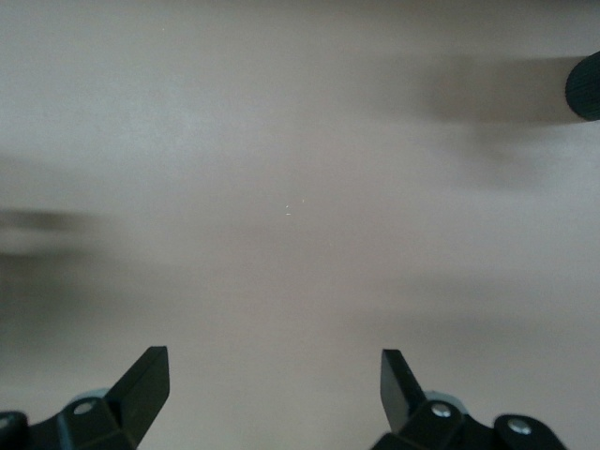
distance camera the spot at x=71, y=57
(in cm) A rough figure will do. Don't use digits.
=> Fifty-six centimetres
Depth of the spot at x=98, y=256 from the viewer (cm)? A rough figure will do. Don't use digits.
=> Sixty centimetres
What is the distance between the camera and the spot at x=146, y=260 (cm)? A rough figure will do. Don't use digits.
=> Sixty centimetres
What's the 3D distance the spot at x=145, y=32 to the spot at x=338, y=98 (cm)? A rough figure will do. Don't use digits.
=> Thirty-two centimetres
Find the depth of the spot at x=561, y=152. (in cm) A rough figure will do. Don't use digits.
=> Fifty-six centimetres
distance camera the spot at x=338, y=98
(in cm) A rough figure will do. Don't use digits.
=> Fifty-six centimetres
